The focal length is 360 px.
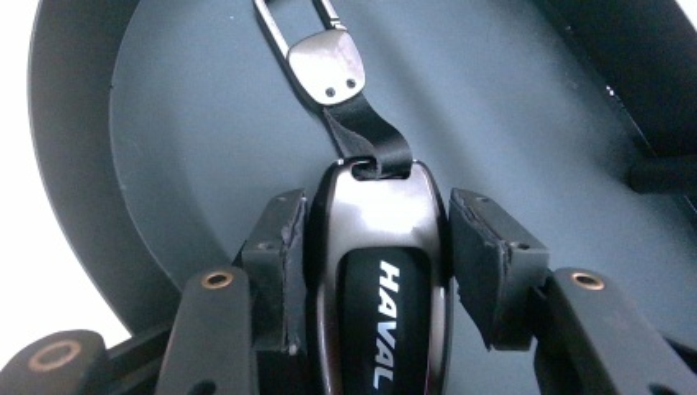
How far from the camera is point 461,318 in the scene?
0.110m

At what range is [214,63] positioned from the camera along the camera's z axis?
109 mm

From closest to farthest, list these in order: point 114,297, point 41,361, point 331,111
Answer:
point 41,361, point 114,297, point 331,111

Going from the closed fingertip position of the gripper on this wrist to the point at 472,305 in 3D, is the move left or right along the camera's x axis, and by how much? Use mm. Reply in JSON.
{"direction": "right", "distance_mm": 19}

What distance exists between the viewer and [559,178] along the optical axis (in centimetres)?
12.0

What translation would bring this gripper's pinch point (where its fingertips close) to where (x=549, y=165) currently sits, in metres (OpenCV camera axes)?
(0.059, -0.017, 0.008)

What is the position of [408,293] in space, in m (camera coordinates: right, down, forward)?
(0.014, 0.023, 0.085)

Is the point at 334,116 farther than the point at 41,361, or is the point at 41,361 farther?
the point at 334,116

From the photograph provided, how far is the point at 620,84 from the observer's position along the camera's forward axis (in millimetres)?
117

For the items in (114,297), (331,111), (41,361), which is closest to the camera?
(41,361)

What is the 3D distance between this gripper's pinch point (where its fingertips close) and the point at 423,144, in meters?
0.029

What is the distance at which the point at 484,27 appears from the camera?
118mm

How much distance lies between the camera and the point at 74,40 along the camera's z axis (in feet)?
0.289

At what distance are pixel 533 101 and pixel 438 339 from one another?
8.5 cm

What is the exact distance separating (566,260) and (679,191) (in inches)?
1.54

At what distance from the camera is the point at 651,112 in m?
0.114

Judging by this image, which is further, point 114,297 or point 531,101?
point 531,101

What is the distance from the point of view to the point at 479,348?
4.58 inches

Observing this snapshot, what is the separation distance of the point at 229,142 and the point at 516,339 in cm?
9.2

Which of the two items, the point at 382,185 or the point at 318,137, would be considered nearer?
the point at 382,185

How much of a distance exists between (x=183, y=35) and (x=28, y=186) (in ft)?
0.207

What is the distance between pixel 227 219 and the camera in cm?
10.9

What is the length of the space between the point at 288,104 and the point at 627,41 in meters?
0.105

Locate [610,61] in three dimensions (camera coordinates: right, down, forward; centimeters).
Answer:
(8.5, -4.4, 11.5)

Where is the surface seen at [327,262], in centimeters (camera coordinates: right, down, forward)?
(-0.4, 1.5, 8.0)

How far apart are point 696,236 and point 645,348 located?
11.0 cm

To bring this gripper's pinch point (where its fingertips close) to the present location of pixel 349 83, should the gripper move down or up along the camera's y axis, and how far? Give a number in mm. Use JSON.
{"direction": "up", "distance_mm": 39}
